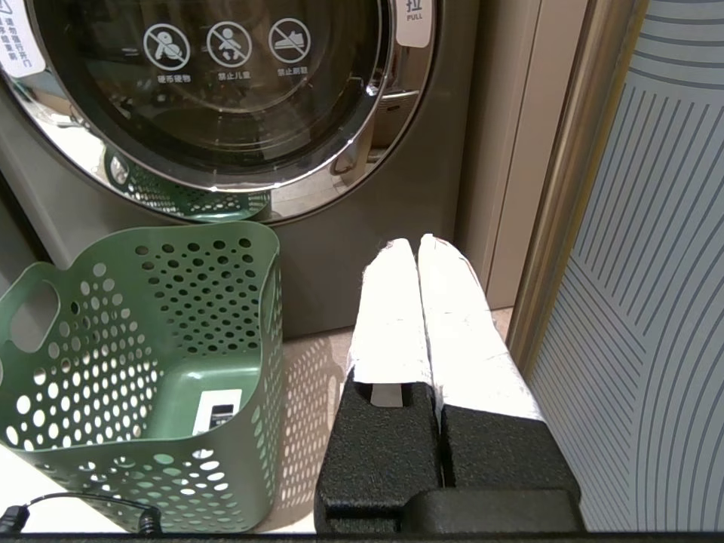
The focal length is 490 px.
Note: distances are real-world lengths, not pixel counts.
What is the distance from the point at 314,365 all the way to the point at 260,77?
512 mm

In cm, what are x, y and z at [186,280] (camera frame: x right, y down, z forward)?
(-28.2, 1.4, 79.3)

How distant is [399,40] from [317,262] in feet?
1.238

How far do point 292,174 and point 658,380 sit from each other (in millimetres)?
528

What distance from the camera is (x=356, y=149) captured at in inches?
27.96

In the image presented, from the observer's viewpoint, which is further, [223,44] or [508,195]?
[508,195]

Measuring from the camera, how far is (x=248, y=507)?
61.5 centimetres

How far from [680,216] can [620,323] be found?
0.094m

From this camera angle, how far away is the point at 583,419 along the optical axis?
45.1 cm

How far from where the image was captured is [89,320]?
2.301 ft

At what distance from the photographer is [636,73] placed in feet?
1.020

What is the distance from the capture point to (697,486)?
1.144 feet

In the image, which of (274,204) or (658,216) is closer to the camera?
(658,216)

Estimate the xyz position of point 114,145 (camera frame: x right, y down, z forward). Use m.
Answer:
(-0.319, -0.163, 0.635)

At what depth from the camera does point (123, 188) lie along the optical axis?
0.684 meters

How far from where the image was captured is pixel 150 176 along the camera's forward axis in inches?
26.71

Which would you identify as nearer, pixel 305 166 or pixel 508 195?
pixel 305 166

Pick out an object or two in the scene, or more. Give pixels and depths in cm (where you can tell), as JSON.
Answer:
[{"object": "basket", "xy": [147, 363], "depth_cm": 83.4}, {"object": "striped glass panel", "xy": [721, 264]}]
